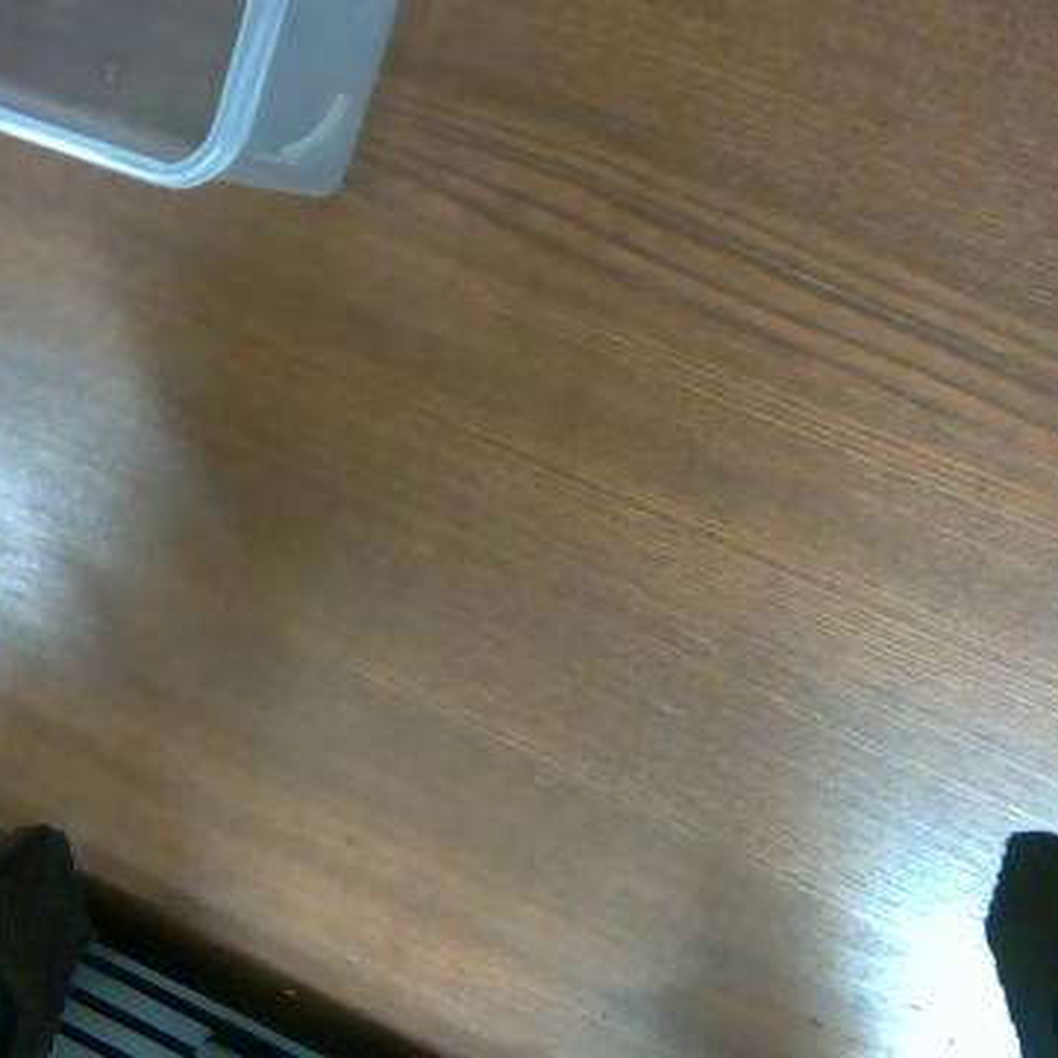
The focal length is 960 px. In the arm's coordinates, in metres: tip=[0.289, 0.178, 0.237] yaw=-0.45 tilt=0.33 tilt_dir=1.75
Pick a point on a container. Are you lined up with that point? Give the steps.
Container: pixel (192, 92)
Going straight down, the gripper lands at: (672, 517)
Offset right in the picture: about -0.176 m
Offset up in the picture: about 0.149 m
Picture right, in the arm's axes = (cos(yaw), sin(yaw)) = (cos(-0.45), sin(-0.45)) = (0.900, -0.435)
Picture up, in the arm's axes = (-sin(yaw), cos(yaw)) = (0.435, 0.900)
Move = offset right * picture right + offset up * picture up = -0.176 * (0.900, -0.435) + 0.149 * (0.435, 0.900) = (-0.094, 0.211) m
Goal = tip + move = (0.289, 0.178) + (-0.094, 0.211) = (0.195, 0.389) m
Length of the move = sqrt((-0.094)^2 + 0.211^2) = 0.231 m
Lined up (within 0.02 m)? 0.231 >= 0.02, so no
